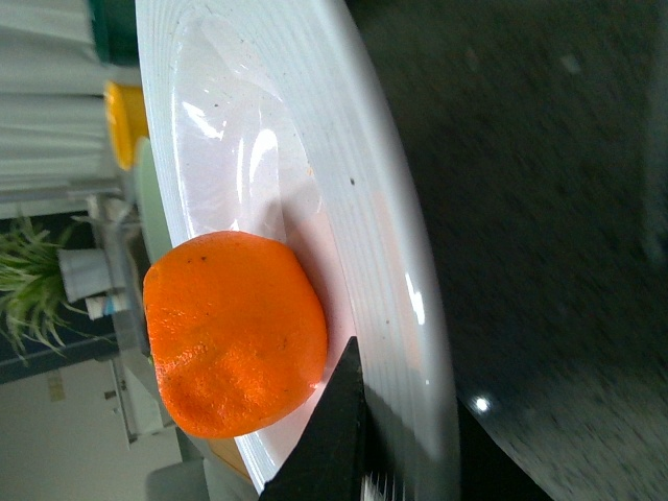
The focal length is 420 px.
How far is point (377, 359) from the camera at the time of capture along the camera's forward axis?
0.072 m

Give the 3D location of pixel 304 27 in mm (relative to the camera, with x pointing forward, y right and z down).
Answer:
(62, -5, -34)

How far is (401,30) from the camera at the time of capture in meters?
0.161

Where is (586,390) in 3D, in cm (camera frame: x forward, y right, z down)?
(12.9, 7.9, 4.2)

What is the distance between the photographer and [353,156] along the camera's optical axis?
62mm

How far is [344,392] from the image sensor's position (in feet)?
0.261

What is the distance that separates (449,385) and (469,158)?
0.348ft

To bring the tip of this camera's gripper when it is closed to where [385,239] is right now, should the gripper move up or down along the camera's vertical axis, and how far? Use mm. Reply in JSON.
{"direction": "up", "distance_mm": 25}

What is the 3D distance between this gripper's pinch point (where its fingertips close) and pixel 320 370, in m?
0.055

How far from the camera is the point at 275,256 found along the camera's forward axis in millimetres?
156

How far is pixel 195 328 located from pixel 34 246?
1442 mm

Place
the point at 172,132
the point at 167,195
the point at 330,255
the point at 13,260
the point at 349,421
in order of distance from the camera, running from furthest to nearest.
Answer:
the point at 13,260
the point at 167,195
the point at 172,132
the point at 330,255
the point at 349,421

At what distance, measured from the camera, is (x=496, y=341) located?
0.501ft

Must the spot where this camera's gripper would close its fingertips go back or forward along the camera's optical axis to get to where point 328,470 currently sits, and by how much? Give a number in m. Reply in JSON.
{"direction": "back", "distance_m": 0.039}

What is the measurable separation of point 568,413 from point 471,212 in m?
0.074

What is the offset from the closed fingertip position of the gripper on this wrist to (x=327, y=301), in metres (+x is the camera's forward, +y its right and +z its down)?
(0.049, -0.010, -0.006)

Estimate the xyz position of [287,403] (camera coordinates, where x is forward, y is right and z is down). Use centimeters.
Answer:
(14.0, -1.6, 5.0)

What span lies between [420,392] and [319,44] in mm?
53

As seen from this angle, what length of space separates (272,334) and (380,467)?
7.0 cm

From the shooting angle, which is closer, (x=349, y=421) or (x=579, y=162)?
(x=349, y=421)

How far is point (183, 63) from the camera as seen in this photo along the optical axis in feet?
0.485

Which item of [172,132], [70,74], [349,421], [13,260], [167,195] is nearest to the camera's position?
[349,421]

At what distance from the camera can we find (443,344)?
58 millimetres

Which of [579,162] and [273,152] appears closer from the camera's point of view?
[579,162]

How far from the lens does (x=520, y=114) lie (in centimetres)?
12.8

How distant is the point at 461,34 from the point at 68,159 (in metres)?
1.210

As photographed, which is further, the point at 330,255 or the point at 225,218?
the point at 225,218
